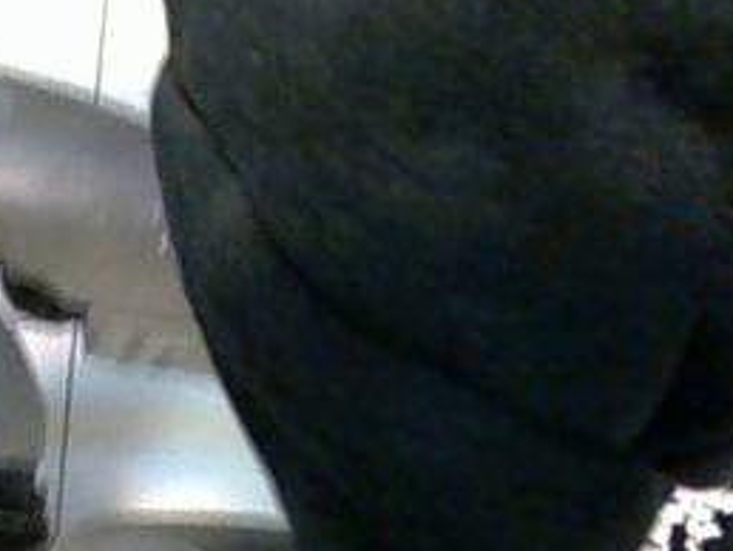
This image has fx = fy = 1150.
Is the spot at (384,444) at a shallower depth than the spot at (129,330)? Reply YES or NO.

YES.

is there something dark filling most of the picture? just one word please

yes

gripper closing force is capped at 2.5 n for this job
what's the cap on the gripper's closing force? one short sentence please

the closing force is capped at 2.5 n.

If you measured from the camera, would the spot at (384,441) or the spot at (12,478) be closer?

The spot at (384,441).

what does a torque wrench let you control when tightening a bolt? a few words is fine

how tight the bolt gets

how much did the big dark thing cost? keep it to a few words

can't tell from a photo

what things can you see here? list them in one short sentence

there's a big dark fabric-like thing, some shiny grey and white surfaces on the left, and a black and white speckled patch at the bottom right.

I want to know how far the garment at (583,171) is from the camera. Roughly is fine.

0.06 m.

